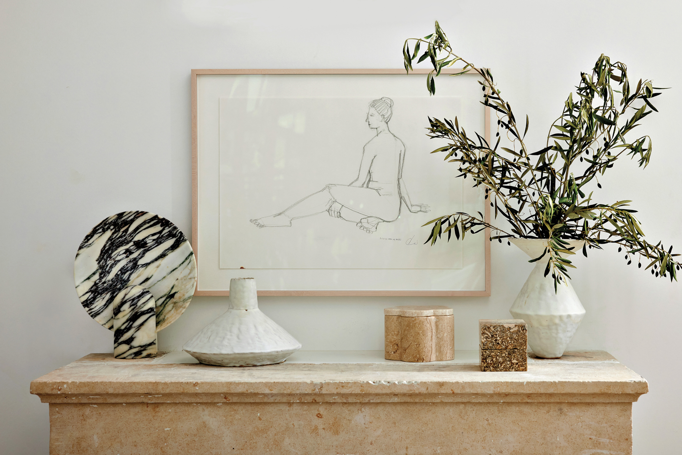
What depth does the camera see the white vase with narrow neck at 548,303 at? Its depth is about 1.49 meters.
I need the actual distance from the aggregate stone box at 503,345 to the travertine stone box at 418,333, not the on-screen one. roughly 0.20 meters
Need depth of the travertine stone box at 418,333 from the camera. I'd say 1.48 meters.
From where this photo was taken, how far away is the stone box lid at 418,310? Estimated at 1.49 meters.
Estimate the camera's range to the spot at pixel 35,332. I'd estimate 1.67 meters.
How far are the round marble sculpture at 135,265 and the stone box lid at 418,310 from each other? Straight line: 0.72 meters.
